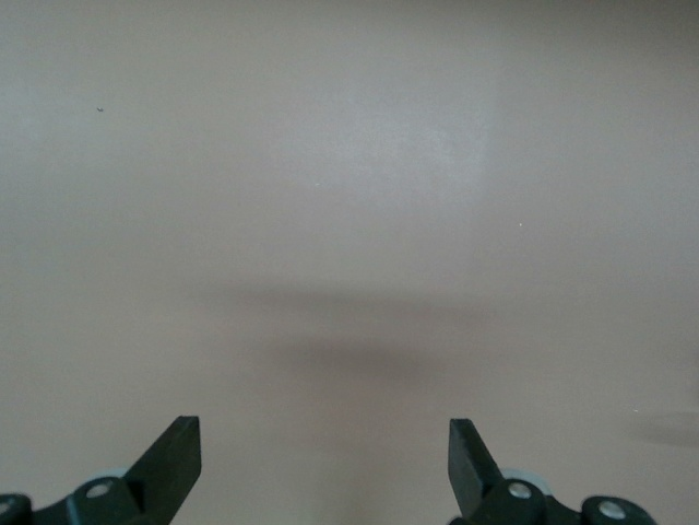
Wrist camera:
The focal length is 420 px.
Q: Can you tell how far point (246, 263) is from the camera?
A: about 58.8 centimeters
Q: Tell me how far into the scene point (102, 336) sits, measured from the camera.
A: about 61.8 centimeters
Q: I need to know if point (249, 362) is closer than 30 centimeters to the camera.
A: no
Q: Where along the depth axis is point (107, 466), counting from the camera?
A: about 65.0 centimeters
Q: What depth would a depth sensor at the camera report for point (436, 500)?
A: about 62.3 centimeters
